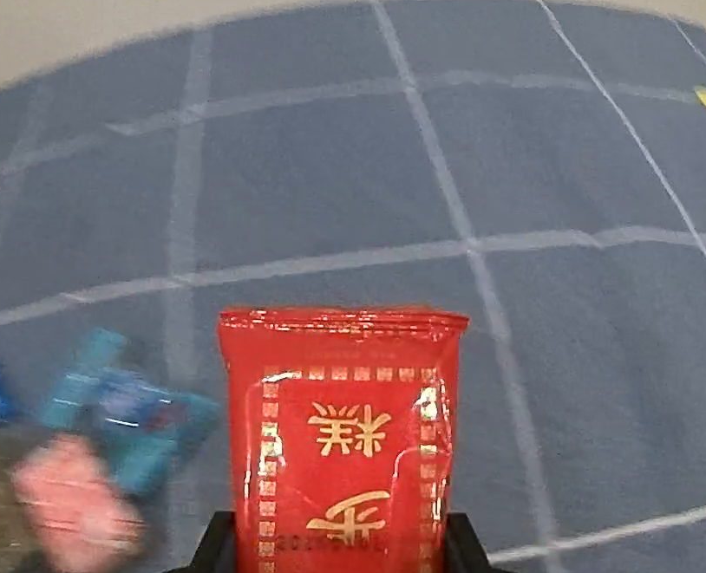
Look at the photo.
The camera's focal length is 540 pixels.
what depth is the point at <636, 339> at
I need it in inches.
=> 7.7 in.
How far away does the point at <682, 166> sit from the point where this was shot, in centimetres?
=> 25.6 cm.
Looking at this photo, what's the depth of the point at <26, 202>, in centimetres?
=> 26.9 cm.
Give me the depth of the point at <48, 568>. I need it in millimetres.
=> 154 mm.
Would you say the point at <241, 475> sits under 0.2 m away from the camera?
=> Yes.
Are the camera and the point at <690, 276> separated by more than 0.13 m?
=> Yes.
